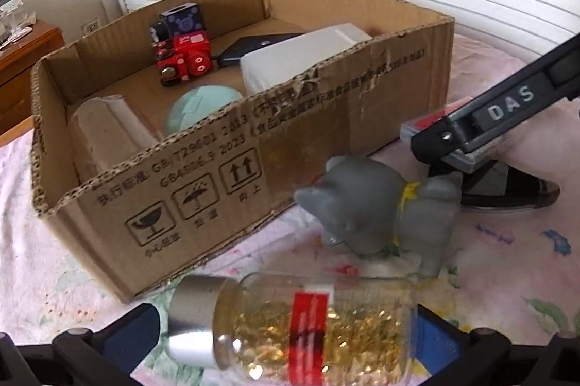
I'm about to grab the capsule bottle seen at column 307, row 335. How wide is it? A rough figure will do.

4 centimetres

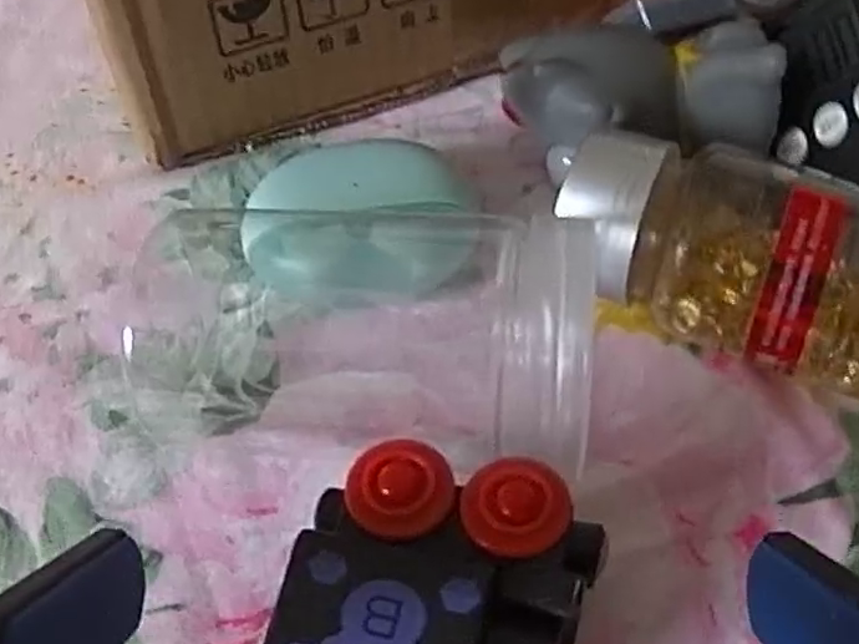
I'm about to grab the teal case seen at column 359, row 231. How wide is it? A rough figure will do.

6 centimetres

